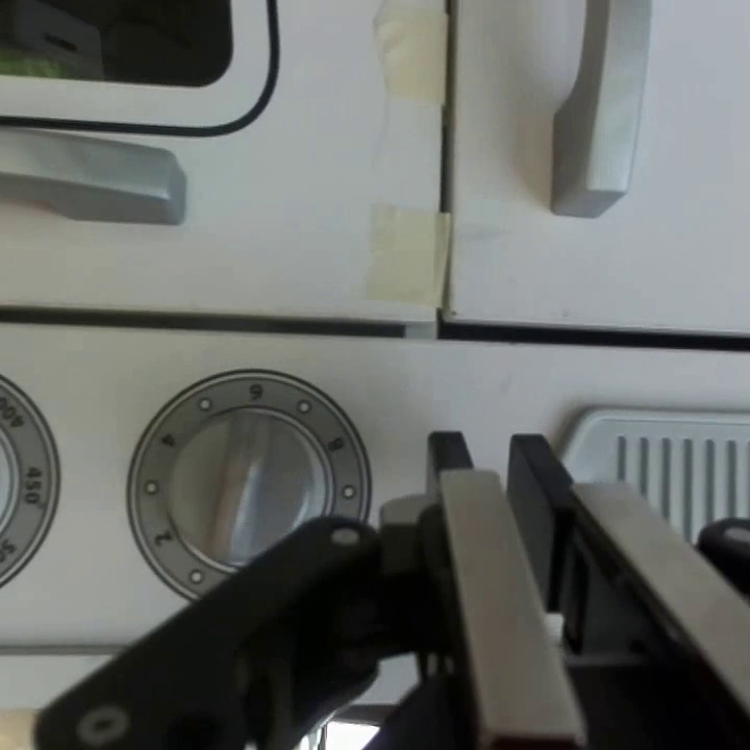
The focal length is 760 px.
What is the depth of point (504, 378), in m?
0.189
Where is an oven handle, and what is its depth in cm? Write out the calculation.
Position in the image: (597, 121)
Edges: (565, 102), (639, 112)
Apparent size = √((639 - 565)² + (112 - 102)²) = 75 px
True size ≈ 1.8 cm
Depth = focal length · true size / apparent size = 760 · 1.8 / 75 = 18.2 cm
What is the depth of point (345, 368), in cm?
18.5
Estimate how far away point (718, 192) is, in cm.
19.3
